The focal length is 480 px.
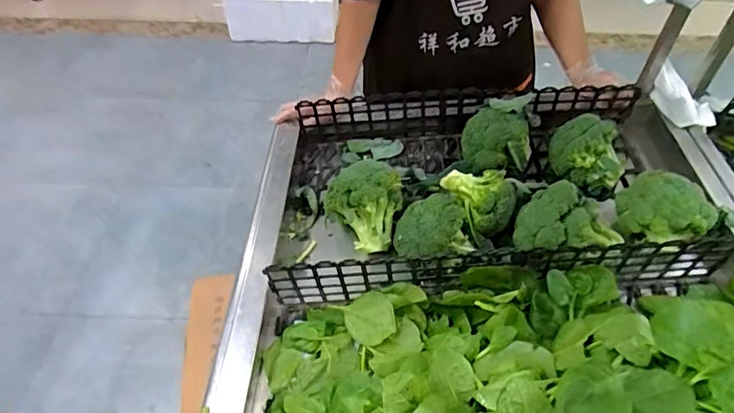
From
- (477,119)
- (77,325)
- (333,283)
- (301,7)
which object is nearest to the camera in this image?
(333,283)

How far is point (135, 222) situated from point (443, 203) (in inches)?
56.93

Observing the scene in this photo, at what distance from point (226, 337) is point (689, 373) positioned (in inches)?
24.08

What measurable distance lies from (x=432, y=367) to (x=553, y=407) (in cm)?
15.5

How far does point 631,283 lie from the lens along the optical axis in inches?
29.36

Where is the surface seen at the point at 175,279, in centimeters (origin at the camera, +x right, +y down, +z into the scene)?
(-66.2, 25.3, 167.2)

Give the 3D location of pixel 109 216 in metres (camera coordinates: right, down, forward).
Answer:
(-0.998, 0.040, 1.878)

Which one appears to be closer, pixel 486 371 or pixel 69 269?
pixel 486 371

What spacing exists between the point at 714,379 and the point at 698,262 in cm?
21.4

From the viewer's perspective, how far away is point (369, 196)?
31.59 inches

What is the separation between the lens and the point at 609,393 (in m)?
0.587

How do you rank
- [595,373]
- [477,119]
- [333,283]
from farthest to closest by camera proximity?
1. [477,119]
2. [333,283]
3. [595,373]

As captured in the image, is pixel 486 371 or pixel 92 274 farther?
pixel 92 274

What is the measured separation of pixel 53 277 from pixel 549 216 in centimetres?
180.8

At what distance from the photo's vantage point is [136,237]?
5.839ft

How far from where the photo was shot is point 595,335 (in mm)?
633

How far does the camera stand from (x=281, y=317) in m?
0.776

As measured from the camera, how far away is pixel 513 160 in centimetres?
90.8

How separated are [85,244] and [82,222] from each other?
108 mm

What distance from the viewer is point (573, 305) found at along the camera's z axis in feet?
2.352

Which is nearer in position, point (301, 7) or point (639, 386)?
point (639, 386)

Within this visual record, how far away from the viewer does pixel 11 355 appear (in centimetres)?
151.0

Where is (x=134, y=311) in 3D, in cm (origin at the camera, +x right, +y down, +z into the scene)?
(-78.7, 35.7, 163.9)
